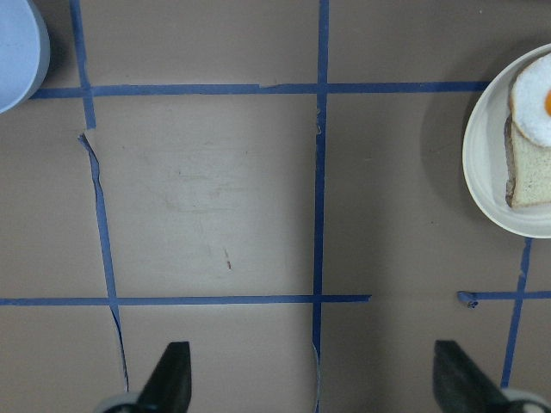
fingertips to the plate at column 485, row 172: 346 mm
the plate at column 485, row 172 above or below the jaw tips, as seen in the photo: above
